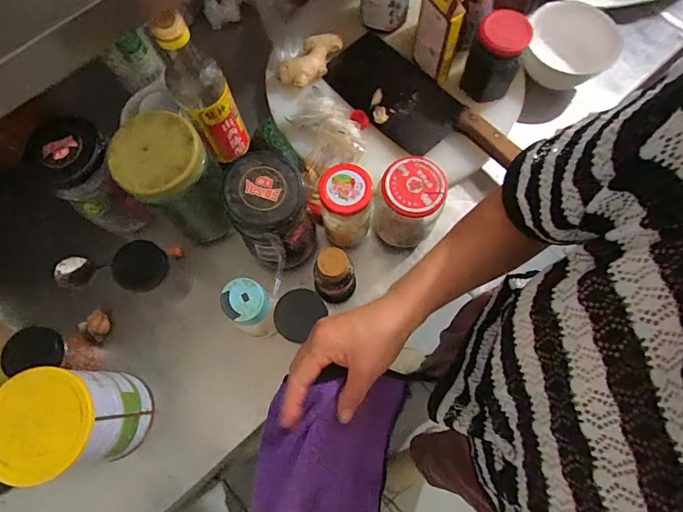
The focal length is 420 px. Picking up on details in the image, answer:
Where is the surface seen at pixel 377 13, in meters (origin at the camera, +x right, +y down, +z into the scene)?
(0.051, -0.348, 0.608)

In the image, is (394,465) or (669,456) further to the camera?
(394,465)

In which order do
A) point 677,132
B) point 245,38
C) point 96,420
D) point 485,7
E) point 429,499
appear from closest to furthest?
point 677,132 < point 96,420 < point 485,7 < point 245,38 < point 429,499

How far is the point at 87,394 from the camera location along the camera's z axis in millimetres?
408

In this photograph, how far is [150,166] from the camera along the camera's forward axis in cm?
42.2

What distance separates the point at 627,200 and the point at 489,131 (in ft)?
1.124

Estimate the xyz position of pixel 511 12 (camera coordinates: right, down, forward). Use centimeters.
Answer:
(21.3, -30.6, 53.2)

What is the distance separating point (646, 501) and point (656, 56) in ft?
2.375

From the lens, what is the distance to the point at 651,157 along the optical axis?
0.726 feet

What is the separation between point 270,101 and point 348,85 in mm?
118

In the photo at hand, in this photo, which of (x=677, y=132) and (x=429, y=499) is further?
(x=429, y=499)

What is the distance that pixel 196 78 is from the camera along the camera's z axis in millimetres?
444

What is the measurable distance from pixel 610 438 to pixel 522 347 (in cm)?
7.6

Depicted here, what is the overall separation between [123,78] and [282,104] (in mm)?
230

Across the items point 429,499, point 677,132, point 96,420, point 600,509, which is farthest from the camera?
point 429,499

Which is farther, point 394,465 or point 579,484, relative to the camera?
point 394,465

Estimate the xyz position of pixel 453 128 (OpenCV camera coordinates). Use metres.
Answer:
(0.155, -0.177, 0.587)

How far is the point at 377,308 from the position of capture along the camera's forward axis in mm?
363

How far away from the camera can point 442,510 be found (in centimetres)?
109.2

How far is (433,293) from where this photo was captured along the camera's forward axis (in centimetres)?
35.9

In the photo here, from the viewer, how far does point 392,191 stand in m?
0.467

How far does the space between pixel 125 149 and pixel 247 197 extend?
0.428ft

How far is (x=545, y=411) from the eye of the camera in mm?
277
